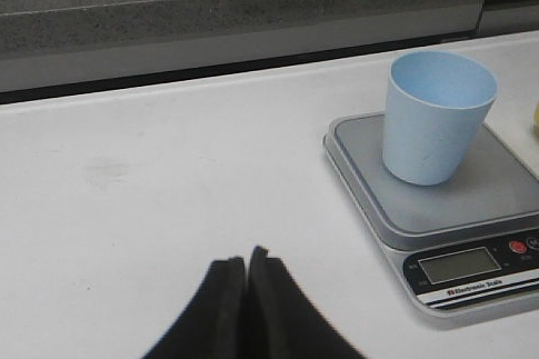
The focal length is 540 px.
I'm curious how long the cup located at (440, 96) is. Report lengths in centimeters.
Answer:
10.1 cm
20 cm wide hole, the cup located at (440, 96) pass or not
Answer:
Yes
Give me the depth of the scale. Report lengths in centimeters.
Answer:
40.6 cm
